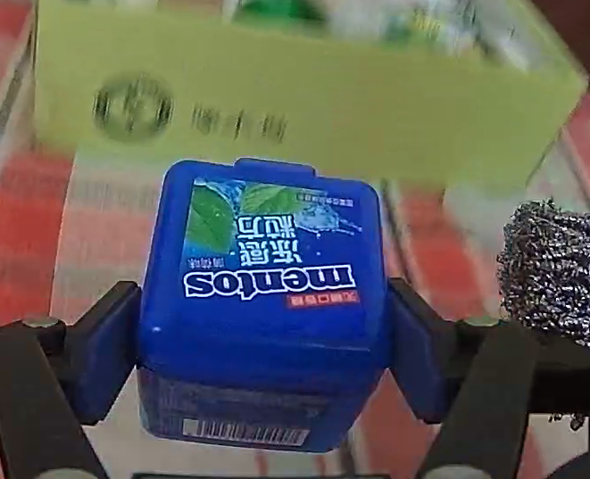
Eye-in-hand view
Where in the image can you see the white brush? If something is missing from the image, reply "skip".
skip
At which pixel can you see a pale green cardboard box, and how far away, in mm? If something is missing from the image, reply "skip".
column 295, row 61, 281 mm
